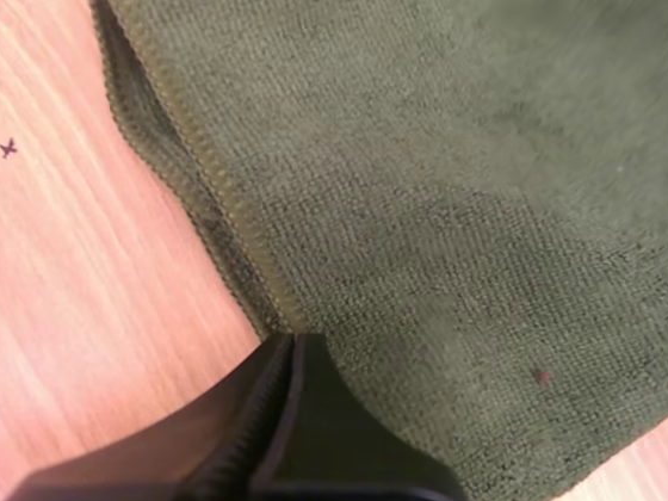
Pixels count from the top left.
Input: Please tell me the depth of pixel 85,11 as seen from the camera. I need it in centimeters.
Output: 13.7 centimeters
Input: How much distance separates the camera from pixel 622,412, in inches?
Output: 6.4 inches
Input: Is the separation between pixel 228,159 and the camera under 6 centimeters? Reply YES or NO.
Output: NO
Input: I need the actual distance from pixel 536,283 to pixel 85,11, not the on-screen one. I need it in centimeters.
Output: 17.3 centimeters
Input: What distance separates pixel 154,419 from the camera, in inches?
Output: 5.0 inches
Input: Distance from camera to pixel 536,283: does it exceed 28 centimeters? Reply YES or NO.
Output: NO
